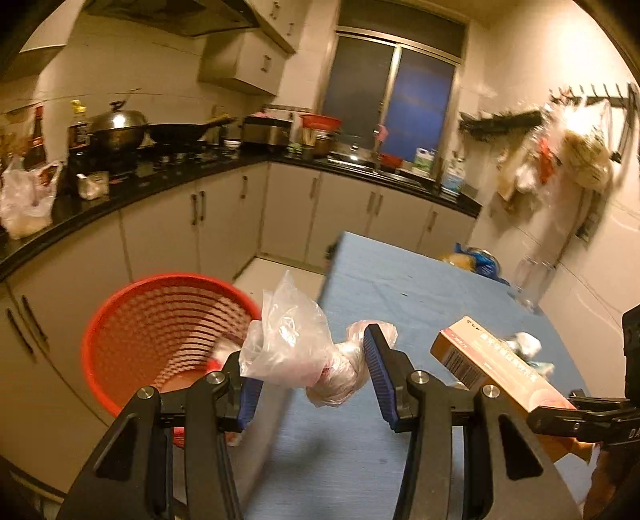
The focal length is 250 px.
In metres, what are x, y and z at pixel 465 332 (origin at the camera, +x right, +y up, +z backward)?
(0.122, -0.054, -0.173)

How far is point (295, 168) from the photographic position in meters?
1.465

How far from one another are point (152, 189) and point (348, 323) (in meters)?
0.680

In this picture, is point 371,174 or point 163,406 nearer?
point 163,406

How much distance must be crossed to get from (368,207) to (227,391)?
4.999 ft

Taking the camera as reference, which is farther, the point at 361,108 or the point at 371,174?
the point at 361,108

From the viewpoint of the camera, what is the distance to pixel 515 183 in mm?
828

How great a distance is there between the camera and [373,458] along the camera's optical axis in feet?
0.610

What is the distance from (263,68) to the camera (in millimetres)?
1281

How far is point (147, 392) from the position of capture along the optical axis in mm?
63

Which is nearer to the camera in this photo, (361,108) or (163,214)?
(163,214)

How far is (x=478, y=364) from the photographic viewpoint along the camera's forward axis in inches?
5.57

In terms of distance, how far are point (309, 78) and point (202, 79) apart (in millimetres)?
911

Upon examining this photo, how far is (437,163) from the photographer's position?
67.61 inches

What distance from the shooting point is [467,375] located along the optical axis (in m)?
0.148

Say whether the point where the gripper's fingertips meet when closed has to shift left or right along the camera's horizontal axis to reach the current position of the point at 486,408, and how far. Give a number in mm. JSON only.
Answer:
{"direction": "right", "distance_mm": 56}

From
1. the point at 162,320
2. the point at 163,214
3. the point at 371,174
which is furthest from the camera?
the point at 371,174

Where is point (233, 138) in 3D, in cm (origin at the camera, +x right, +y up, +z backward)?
(-60.6, 92.6, -151.7)

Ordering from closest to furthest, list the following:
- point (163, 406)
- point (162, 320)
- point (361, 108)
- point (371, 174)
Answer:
1. point (163, 406)
2. point (162, 320)
3. point (371, 174)
4. point (361, 108)

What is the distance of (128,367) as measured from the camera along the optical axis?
8.73 inches

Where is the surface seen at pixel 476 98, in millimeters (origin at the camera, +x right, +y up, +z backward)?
(1312, 1396, -1352)

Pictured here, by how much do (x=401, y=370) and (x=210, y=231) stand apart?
3.693ft

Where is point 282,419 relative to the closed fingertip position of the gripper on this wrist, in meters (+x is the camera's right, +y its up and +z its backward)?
(-0.036, -0.118, -0.082)

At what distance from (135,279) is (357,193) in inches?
50.34

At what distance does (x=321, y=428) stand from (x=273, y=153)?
5.145 feet

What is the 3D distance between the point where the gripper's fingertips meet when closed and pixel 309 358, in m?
0.042

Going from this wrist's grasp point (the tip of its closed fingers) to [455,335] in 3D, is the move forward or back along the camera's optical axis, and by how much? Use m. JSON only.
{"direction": "forward", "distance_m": 0.039}
